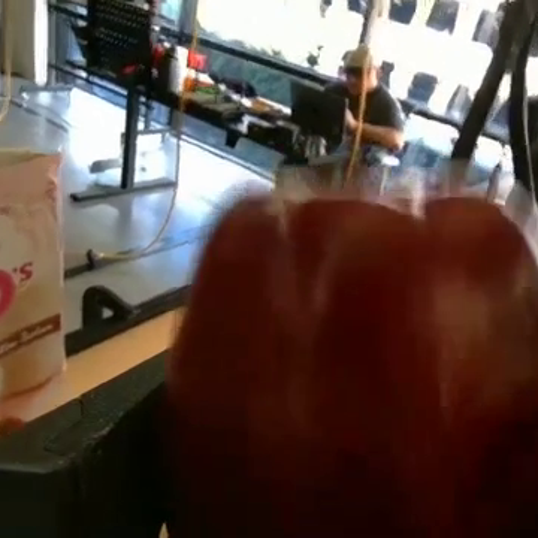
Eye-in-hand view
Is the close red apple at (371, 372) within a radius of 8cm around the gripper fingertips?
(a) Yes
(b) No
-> (a) Yes
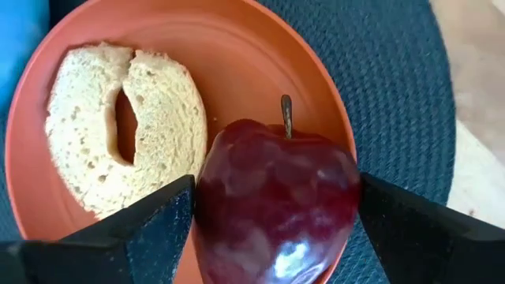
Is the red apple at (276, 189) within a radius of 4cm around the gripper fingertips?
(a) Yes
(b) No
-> (a) Yes
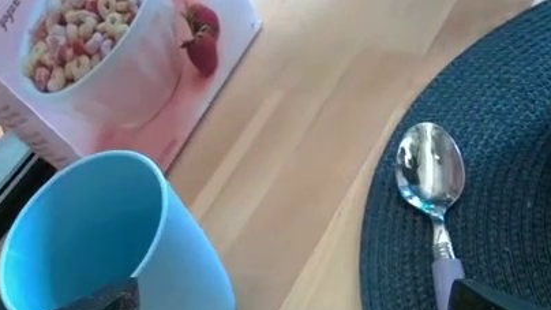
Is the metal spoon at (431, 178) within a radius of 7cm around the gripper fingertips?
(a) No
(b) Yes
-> (a) No
